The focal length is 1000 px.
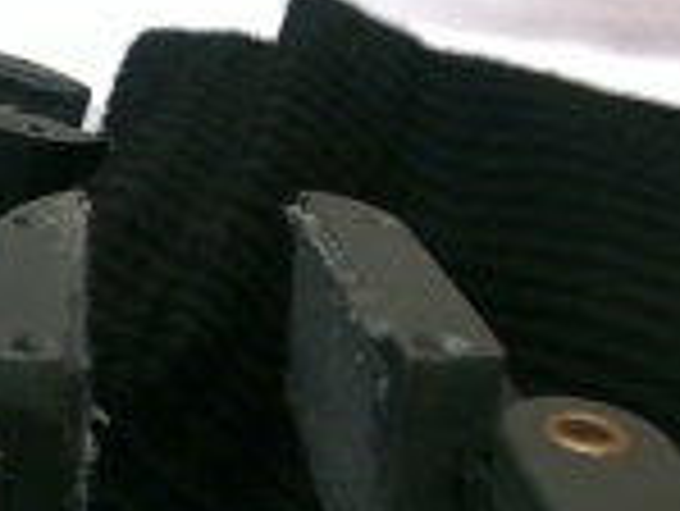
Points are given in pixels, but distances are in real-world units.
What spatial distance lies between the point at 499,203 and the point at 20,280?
0.05 meters

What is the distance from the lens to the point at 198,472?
0.308ft

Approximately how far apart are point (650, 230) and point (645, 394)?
1.7 cm

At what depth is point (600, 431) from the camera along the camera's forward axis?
0.07 metres

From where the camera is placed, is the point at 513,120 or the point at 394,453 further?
the point at 513,120

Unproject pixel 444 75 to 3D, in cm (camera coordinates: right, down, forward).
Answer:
(1.2, -2.1, 12.2)

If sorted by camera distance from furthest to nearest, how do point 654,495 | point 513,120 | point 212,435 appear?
point 513,120, point 212,435, point 654,495

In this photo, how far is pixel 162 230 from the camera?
0.10 meters

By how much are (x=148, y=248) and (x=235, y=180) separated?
12mm

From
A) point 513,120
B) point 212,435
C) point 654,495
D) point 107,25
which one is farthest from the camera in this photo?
point 107,25

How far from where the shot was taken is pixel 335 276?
83mm

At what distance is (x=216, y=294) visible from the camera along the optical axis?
0.10 meters

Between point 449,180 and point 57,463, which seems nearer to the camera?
point 57,463

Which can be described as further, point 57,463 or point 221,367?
point 221,367

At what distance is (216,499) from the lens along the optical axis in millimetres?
95

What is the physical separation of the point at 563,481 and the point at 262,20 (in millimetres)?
140

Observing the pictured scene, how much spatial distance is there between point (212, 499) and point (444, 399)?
0.03 m

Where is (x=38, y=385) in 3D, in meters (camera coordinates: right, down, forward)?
(-0.021, 0.009, 0.068)

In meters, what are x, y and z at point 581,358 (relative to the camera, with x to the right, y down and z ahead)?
(0.022, 0.010, 0.102)

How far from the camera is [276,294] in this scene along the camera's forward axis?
10.1cm

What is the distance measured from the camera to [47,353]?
0.07 meters

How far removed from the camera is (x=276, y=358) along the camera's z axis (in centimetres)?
10.0

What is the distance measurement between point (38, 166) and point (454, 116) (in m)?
0.05
